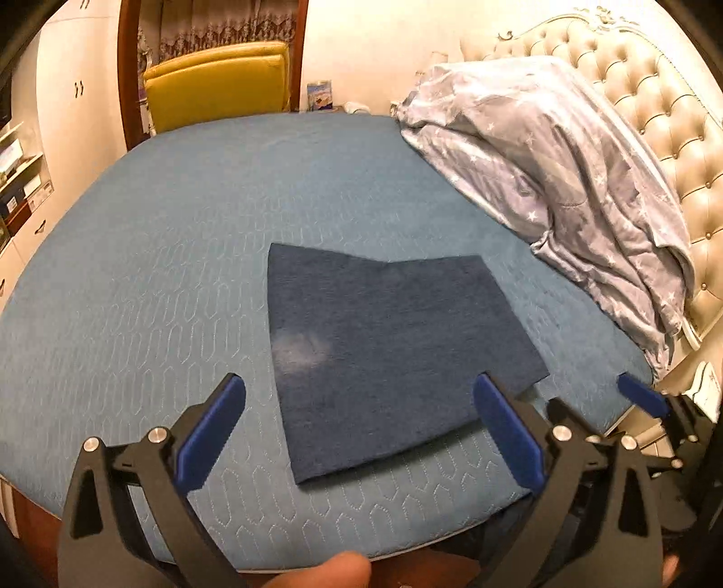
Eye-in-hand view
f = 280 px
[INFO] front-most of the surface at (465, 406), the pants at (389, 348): the surface at (465, 406)
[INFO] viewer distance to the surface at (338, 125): 115.1 cm
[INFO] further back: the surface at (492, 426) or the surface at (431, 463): the surface at (431, 463)
